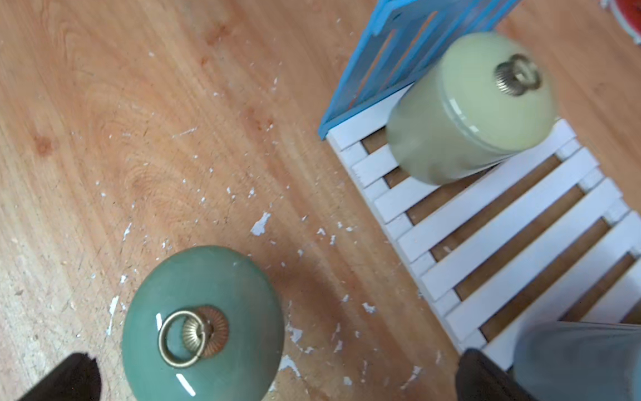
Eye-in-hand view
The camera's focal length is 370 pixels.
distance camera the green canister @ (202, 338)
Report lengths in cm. 17.2 centimetres
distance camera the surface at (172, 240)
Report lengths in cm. 27.1 centimetres
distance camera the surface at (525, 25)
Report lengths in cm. 42.7 centimetres
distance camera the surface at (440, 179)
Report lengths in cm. 30.7 centimetres
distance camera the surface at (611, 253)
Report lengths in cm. 36.1 centimetres
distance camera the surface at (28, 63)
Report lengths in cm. 26.7 centimetres
